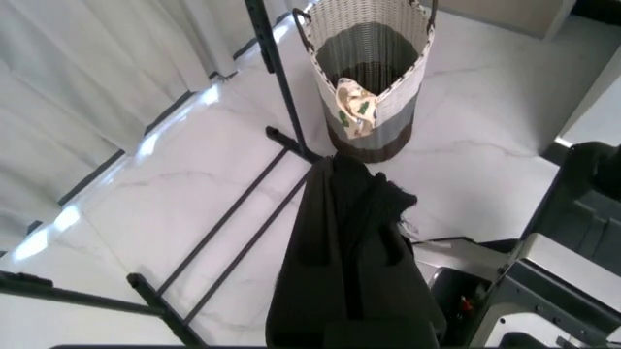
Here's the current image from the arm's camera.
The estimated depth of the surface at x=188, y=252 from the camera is 43.2 inches.
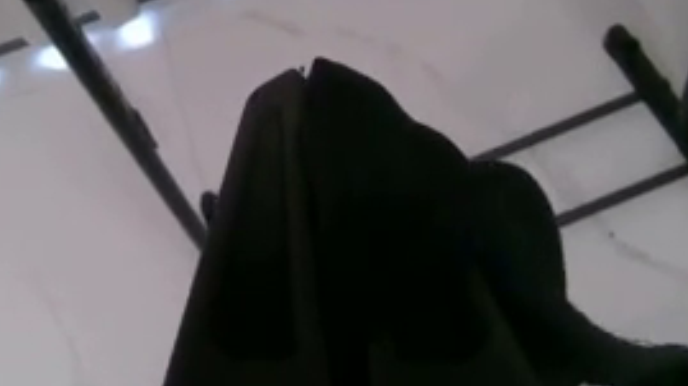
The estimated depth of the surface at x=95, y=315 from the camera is 52.1 inches.
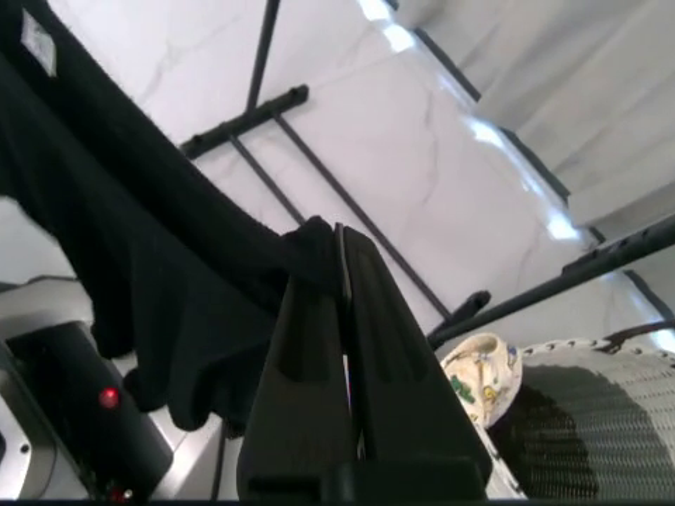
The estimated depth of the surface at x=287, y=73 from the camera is 50.7 inches.
